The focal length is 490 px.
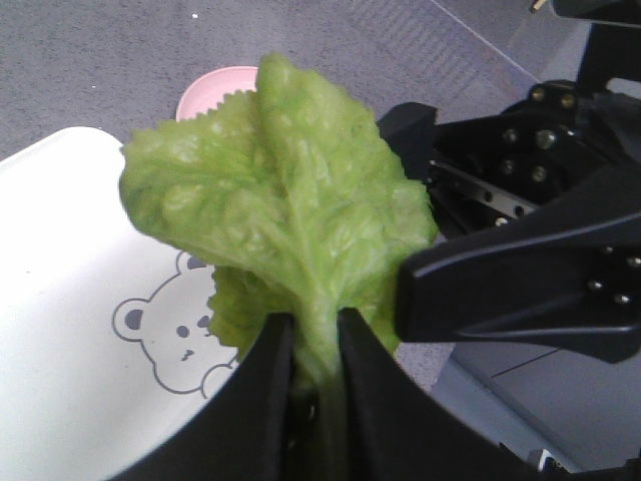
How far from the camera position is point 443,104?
71.1 cm

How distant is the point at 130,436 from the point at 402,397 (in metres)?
0.328

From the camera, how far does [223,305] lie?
0.440 feet

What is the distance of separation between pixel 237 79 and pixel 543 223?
461 millimetres

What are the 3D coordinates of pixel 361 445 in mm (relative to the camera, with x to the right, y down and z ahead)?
(8, 35, 78)

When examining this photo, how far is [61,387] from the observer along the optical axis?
13.80 inches

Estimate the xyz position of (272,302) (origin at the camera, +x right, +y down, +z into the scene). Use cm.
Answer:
(-0.9, 2.1, 12.3)

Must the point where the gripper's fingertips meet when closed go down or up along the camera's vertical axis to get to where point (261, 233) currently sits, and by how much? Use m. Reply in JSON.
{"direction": "up", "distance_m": 0.027}

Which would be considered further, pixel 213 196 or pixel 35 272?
pixel 35 272

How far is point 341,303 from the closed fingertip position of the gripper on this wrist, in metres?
0.012

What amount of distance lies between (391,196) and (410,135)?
5.4 cm

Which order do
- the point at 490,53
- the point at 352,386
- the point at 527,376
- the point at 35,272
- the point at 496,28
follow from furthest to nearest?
1. the point at 527,376
2. the point at 496,28
3. the point at 490,53
4. the point at 35,272
5. the point at 352,386

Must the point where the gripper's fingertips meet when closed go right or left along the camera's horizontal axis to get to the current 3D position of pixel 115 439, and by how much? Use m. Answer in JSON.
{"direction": "left", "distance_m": 0.133}

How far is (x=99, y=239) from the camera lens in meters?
0.418

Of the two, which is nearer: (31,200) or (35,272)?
(35,272)

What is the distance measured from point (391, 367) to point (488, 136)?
14.0 centimetres

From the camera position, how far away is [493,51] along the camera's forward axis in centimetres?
83.9

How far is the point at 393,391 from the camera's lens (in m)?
0.081

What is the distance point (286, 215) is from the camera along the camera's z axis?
12.4cm

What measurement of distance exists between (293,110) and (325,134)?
0.45 inches

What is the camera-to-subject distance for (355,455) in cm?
8.7

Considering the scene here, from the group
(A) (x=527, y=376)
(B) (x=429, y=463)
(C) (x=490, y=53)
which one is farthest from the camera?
(A) (x=527, y=376)

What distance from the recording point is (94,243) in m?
0.416

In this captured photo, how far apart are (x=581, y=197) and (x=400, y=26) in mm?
716

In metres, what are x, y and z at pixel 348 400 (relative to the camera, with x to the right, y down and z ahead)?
(0.007, 0.034, 0.094)

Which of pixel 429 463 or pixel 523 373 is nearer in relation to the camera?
pixel 429 463

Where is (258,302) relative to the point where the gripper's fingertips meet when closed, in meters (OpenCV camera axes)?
(-0.013, -0.009, 0.007)
